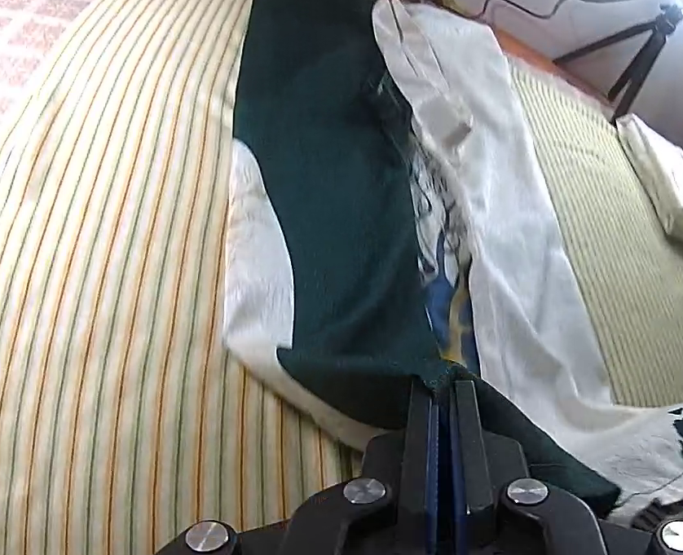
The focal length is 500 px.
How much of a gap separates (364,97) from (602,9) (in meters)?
0.458

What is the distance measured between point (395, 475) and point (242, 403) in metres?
0.140

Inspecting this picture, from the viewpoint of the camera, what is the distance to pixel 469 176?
1.174 ft

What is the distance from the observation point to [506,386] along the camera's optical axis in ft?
0.871

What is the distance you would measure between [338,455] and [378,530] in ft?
0.494

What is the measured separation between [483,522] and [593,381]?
27.0 cm

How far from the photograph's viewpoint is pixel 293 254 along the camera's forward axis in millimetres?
258

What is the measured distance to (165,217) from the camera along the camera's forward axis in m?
0.245

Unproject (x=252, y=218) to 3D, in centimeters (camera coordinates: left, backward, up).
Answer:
(4.7, -26.0, 3.1)

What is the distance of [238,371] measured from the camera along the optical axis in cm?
22.0

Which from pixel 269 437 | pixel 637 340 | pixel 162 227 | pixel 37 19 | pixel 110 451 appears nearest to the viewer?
pixel 110 451

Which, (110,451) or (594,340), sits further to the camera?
(594,340)

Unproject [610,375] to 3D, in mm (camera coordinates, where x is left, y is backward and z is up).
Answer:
(-191, -320, -73)

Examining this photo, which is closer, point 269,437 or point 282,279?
point 269,437

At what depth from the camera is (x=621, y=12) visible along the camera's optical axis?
55.1 cm

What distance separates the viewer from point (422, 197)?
32.9 cm

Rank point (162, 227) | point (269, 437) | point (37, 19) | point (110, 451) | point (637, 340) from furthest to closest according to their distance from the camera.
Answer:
point (637, 340) → point (37, 19) → point (162, 227) → point (269, 437) → point (110, 451)

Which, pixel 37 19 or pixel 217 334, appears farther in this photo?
pixel 37 19

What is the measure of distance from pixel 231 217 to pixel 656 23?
643 millimetres

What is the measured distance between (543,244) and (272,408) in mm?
238

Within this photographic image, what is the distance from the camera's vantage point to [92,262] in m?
0.217

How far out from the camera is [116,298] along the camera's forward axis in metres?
0.213

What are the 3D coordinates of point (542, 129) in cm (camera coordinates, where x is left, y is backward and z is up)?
(-20.6, -47.6, 15.5)
